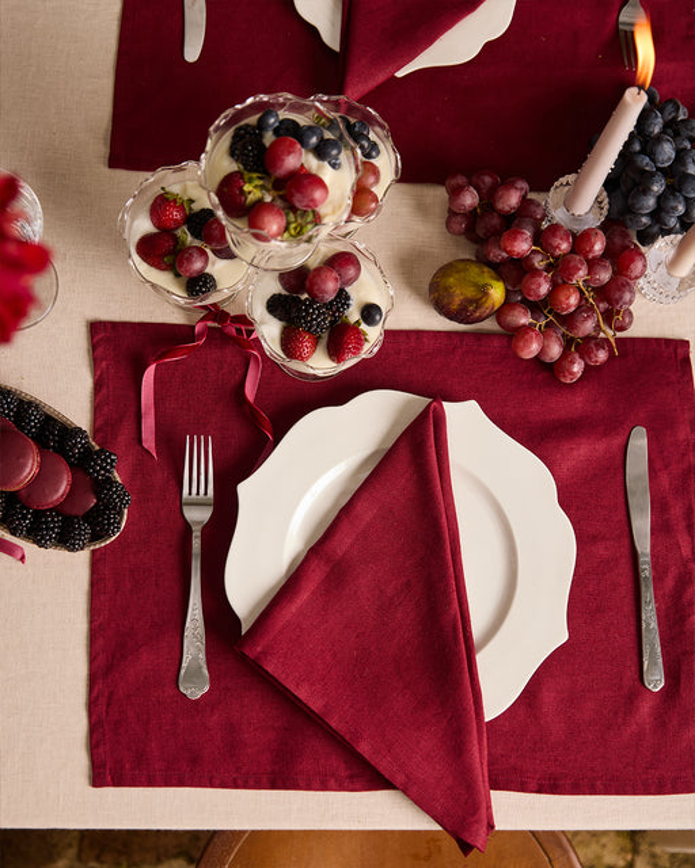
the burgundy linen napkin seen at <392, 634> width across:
169 mm
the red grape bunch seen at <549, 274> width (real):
122 mm
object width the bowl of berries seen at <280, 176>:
116 mm
